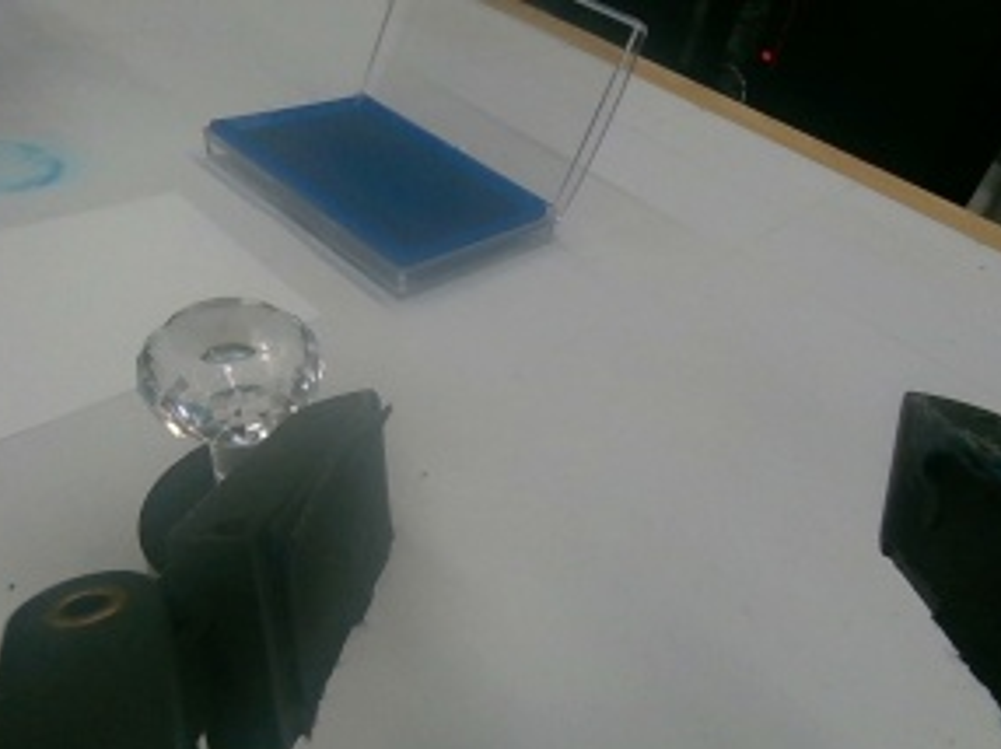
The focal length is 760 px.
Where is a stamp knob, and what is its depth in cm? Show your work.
Pixel: (229, 369)
Opposite edges: (165, 421), (291, 316)
Size in the image = √((291 - 165)² + (421 - 316)²) = 164 px
Physical size ≈ 3.2 cm
Depth = focal length × physical size / size in the image = 760 × 3.2 / 164 = 14.8 cm
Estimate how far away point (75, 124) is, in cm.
34.1
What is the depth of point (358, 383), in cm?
25.2
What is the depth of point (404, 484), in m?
0.224
